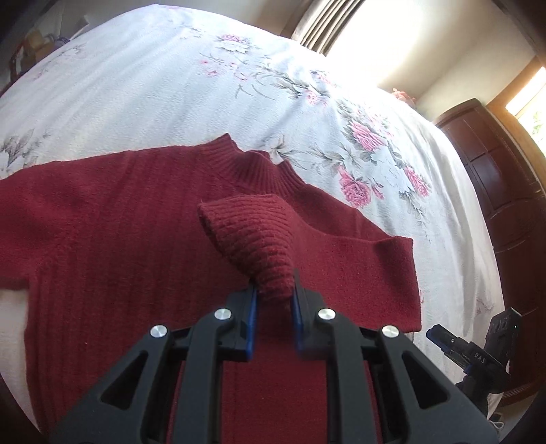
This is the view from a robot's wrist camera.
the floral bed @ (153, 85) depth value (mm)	290
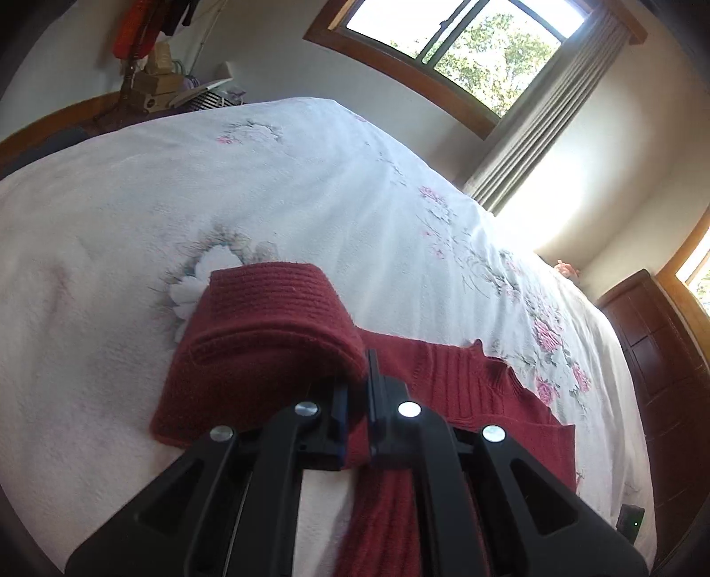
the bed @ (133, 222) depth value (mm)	232
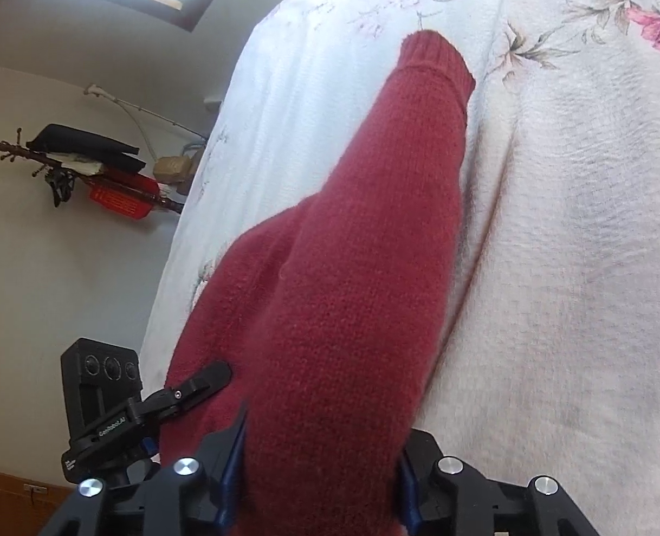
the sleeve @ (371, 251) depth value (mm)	103
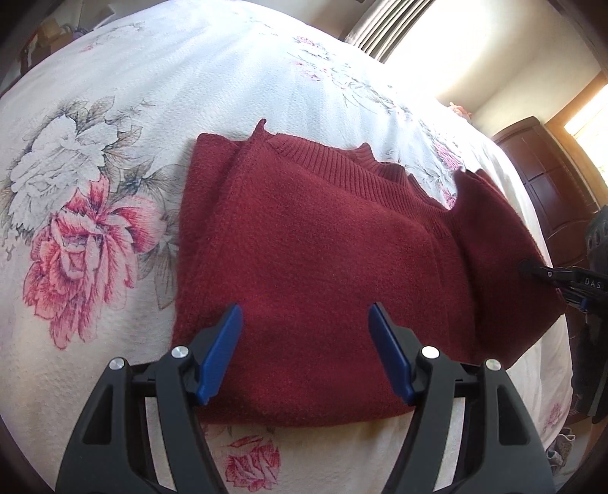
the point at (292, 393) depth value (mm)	117
